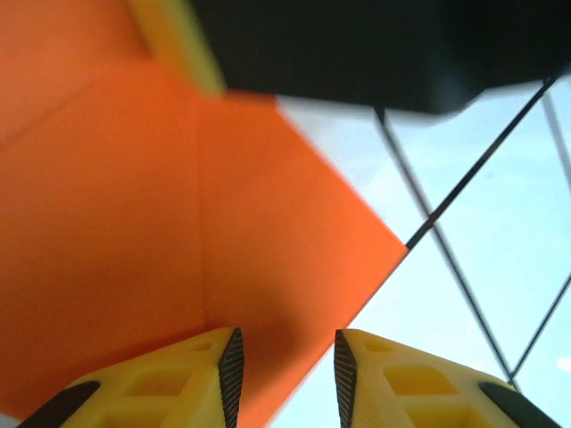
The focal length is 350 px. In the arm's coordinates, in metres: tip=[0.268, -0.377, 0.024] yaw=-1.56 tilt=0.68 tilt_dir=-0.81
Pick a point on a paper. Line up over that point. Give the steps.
Paper: pixel (135, 223)
Going straight down, the gripper lands at: (268, 331)
Error right in the image ≈ -0.036 m
Error up in the image ≈ 0.032 m
Image right, in the arm's axes = (cos(yaw), sin(yaw)) = (cos(-1.56), sin(-1.56)) = (0.011, -1.000)
Image up, in the arm's axes = (-sin(yaw), cos(yaw)) = (1.000, 0.011)
Move = error right * image right + error up * image up = -0.036 * (0.011, -1.000) + 0.032 * (1.000, 0.011) = (0.032, 0.036) m
New position = tip + move = (0.268, -0.377) + (0.032, 0.036) = (0.300, -0.341) m
Distance to move = sqrt(0.032^2 + 0.036^2) = 0.048 m
Lined up before moving (within 0.02 m)? 0.048 >= 0.02, so no
